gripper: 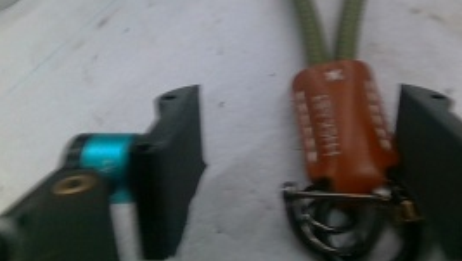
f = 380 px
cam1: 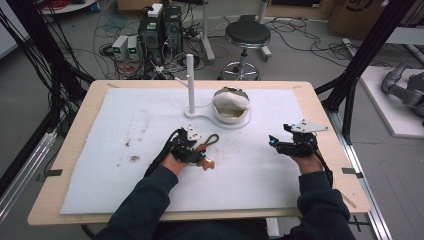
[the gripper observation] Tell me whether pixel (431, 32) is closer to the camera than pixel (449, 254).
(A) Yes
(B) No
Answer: B
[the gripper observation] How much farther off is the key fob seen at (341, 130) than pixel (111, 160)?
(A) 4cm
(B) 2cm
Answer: B
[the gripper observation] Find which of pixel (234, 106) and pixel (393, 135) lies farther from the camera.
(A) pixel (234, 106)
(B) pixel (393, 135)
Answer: A
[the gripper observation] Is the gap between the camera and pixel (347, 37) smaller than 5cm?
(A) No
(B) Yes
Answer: A
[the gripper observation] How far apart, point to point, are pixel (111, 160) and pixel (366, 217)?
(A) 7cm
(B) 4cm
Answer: A
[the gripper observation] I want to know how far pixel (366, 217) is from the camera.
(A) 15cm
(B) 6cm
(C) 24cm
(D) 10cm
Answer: D
